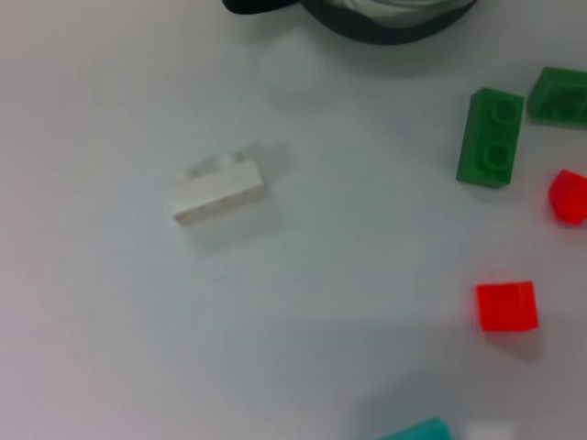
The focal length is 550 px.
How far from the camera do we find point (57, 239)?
18.7cm

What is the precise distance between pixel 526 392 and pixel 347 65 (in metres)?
0.132

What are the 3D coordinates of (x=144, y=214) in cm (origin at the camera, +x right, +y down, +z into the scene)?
(-5.3, -0.3, 19.0)

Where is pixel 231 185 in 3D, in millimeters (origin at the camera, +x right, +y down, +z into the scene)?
(-23, -13, 188)

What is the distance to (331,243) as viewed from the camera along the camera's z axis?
7.64 inches

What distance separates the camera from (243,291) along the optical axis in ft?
0.624

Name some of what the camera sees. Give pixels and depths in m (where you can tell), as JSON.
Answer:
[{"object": "clear block", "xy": [217, 191]}, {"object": "green block", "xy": [492, 137], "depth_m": 0.197}, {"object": "small red block", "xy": [507, 306], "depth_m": 0.187}]

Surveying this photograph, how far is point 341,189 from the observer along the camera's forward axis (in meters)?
0.196

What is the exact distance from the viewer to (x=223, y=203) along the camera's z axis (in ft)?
0.622

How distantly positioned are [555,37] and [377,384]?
0.144 metres

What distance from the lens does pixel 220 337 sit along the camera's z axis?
18.8 centimetres

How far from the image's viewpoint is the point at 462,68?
206 millimetres

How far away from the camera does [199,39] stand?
198mm

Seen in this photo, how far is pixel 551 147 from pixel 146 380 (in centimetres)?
16.5

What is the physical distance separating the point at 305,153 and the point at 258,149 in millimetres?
17
